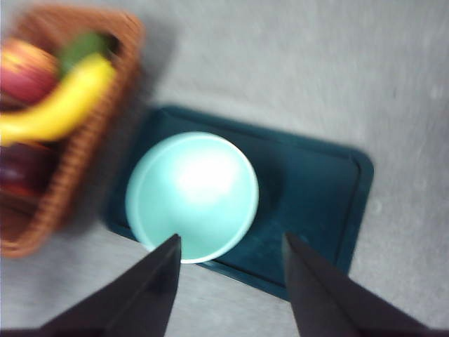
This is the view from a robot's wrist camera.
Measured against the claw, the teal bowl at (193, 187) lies left.
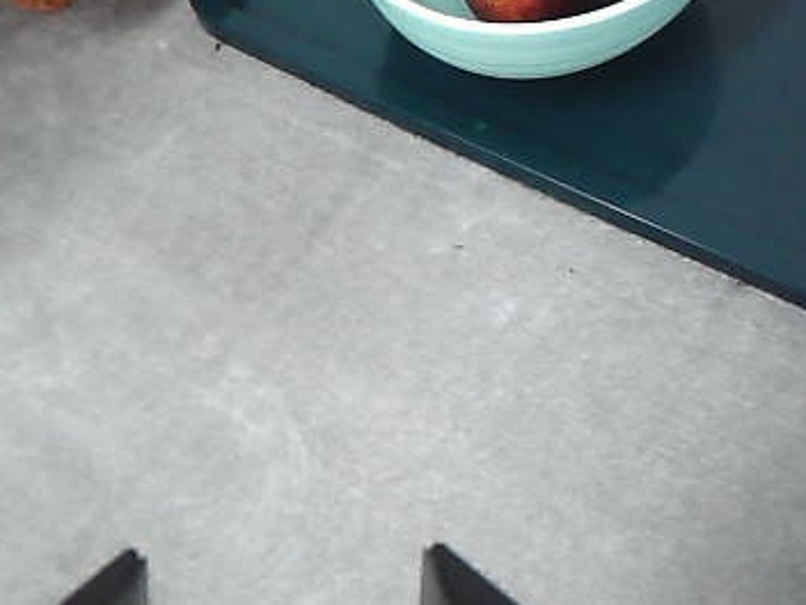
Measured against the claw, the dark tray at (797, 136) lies right.
